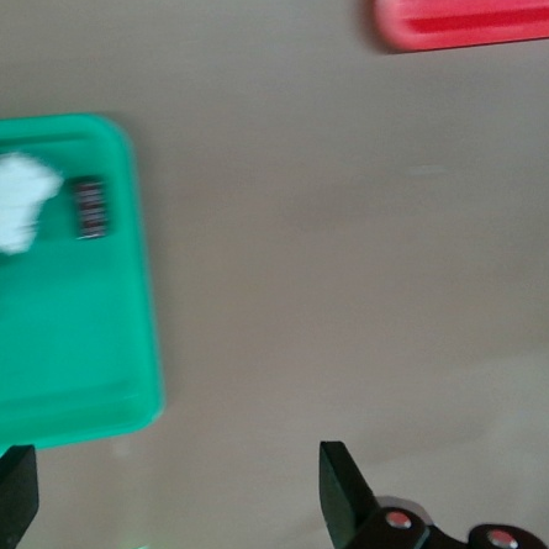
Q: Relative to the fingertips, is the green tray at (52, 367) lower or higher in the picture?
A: higher
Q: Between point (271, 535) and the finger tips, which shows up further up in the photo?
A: the finger tips
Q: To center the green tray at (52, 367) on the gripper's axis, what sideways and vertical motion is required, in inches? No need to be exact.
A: left: 6 inches, then down: 3 inches
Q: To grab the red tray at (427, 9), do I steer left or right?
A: right
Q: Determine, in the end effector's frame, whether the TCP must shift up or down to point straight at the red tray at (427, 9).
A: up
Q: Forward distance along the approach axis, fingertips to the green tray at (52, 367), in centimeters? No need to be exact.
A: 33 centimeters
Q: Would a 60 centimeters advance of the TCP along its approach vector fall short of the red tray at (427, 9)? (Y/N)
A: N
